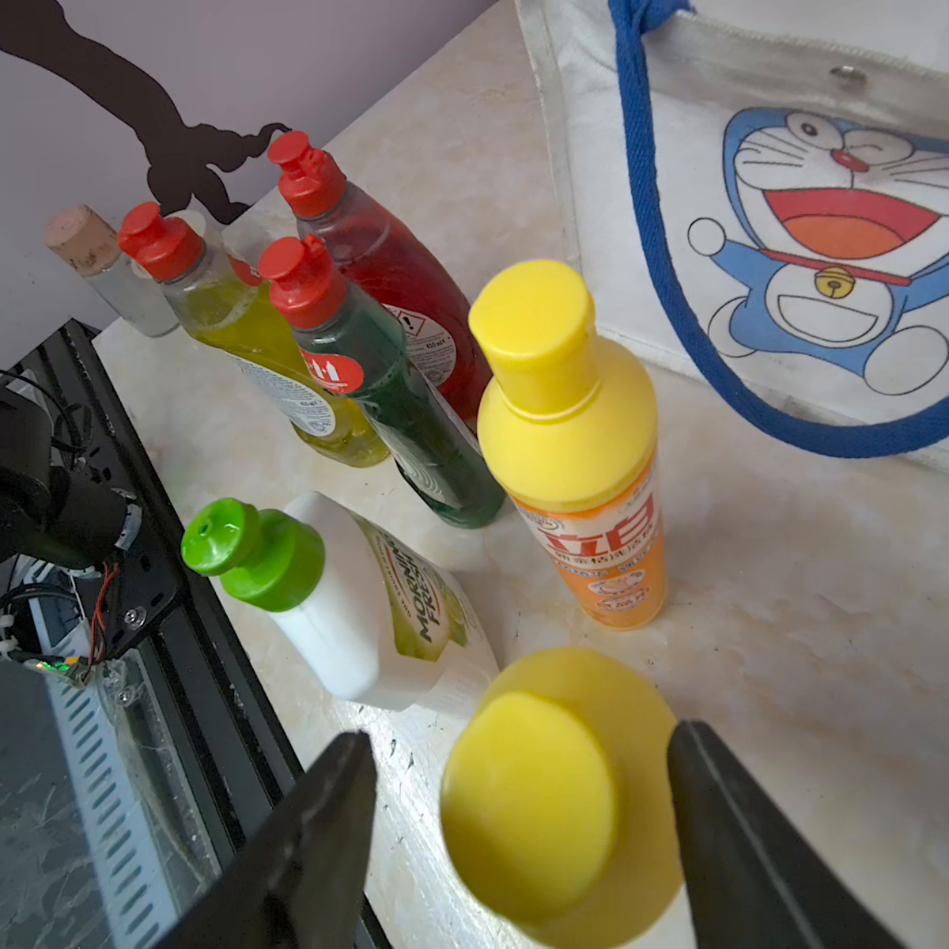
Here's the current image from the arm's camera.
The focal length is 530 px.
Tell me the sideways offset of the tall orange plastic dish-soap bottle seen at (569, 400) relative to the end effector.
Right 1 centimetre.
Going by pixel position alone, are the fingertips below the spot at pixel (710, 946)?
No.
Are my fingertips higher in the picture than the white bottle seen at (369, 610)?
No.
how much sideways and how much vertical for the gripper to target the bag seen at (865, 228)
Right 16 centimetres and up 7 centimetres.
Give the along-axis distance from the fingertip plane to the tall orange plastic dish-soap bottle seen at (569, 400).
6 centimetres.
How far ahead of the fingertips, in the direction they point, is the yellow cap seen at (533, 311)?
6 centimetres.
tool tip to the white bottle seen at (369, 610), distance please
12 centimetres.
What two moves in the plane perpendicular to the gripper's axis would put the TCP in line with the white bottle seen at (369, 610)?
The gripper should go 6 centimetres to the left and 5 centimetres down.
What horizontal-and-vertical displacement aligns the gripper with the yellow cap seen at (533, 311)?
Right 0 centimetres and up 6 centimetres.
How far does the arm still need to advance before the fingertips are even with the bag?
21 centimetres.
